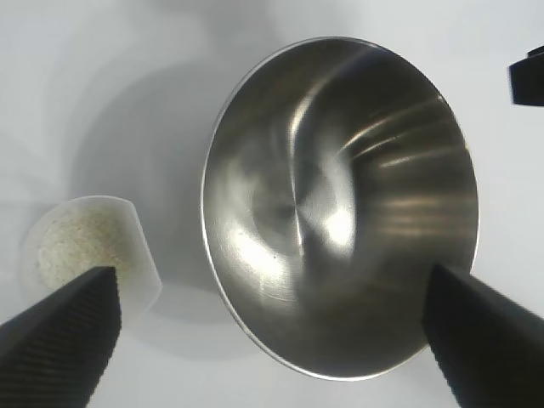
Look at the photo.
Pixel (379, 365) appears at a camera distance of 27.5 cm.
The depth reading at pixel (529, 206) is 49.1 cm.
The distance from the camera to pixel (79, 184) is 29.7 cm.
